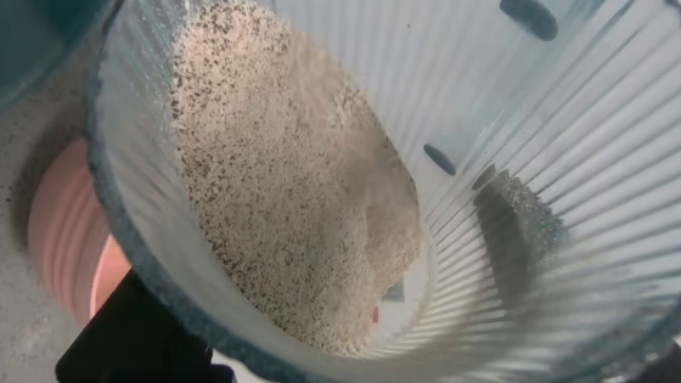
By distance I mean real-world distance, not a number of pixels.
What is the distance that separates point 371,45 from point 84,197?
14.7 centimetres

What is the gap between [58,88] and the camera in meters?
0.204

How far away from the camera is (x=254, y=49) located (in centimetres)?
12.4

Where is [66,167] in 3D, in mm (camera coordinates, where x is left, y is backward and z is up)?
(138, -192, 12)

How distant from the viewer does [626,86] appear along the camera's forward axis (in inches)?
4.18

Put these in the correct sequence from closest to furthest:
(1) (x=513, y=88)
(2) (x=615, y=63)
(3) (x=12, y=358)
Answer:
(2) (x=615, y=63), (1) (x=513, y=88), (3) (x=12, y=358)

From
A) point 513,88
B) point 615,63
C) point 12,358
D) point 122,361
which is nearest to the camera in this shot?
point 122,361

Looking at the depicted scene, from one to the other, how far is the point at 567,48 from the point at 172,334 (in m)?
0.126

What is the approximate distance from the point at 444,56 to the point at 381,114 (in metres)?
0.033

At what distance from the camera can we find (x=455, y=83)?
0.139m

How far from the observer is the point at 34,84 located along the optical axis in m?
0.097

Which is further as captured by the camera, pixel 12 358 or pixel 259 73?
pixel 12 358

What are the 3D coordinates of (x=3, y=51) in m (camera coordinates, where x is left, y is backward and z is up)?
(0.083, -0.093, 0.034)

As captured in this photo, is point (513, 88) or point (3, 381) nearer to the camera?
point (513, 88)

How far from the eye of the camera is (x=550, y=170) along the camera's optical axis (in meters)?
0.119

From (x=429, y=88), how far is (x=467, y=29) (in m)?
0.023

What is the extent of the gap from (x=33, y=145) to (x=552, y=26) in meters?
0.243

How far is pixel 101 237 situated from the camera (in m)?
0.172

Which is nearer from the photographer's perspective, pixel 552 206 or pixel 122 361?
pixel 122 361

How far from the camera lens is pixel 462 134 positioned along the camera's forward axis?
144mm

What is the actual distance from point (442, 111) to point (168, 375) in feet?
0.394

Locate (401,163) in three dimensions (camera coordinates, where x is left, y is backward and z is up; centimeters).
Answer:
(-2.4, -15.8, 1.1)

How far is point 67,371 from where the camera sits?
2.60 inches
